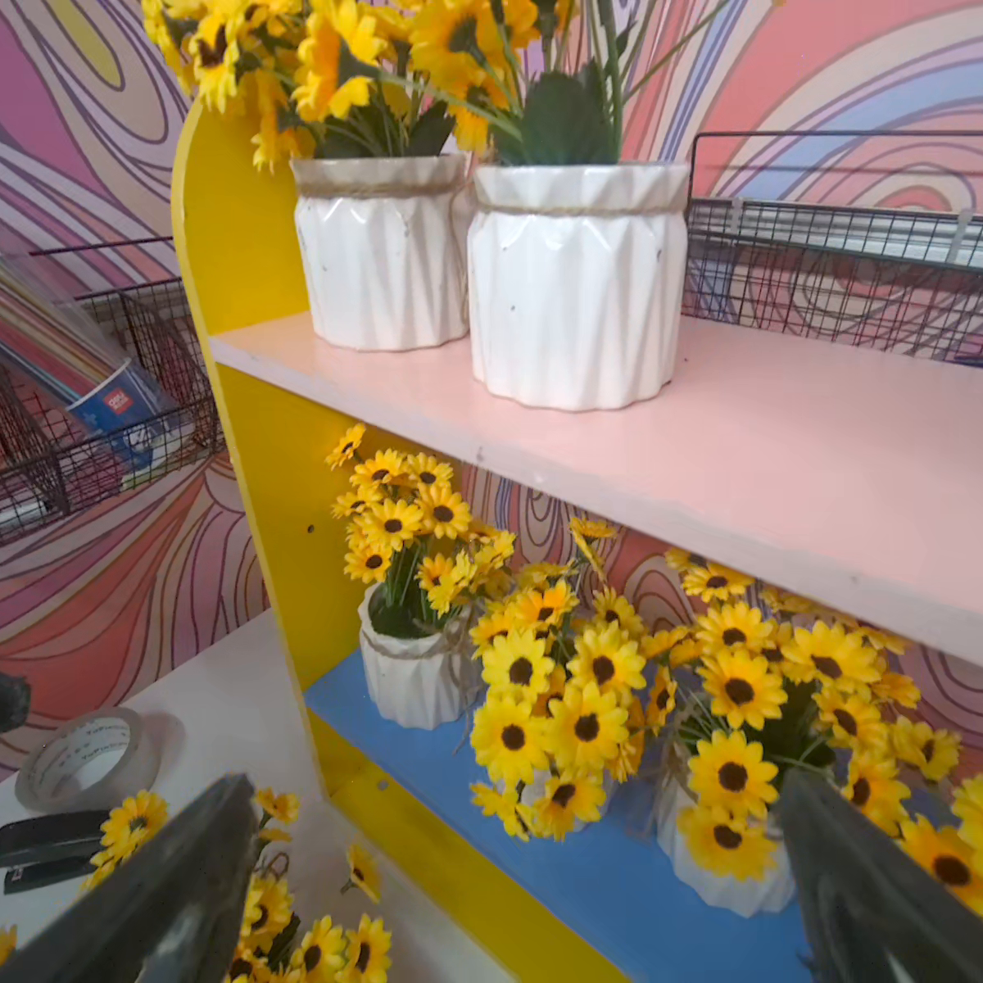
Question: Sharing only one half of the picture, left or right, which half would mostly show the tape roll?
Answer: left

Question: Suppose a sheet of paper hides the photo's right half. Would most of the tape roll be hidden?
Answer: no

